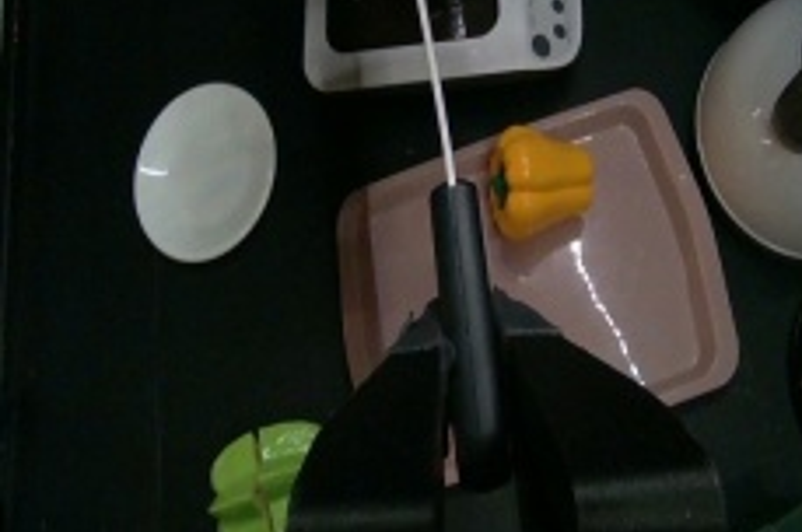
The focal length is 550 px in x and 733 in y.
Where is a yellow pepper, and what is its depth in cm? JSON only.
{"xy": [537, 180], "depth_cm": 30.9}
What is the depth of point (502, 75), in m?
0.347
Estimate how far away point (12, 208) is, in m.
0.389
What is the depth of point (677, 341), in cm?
32.3
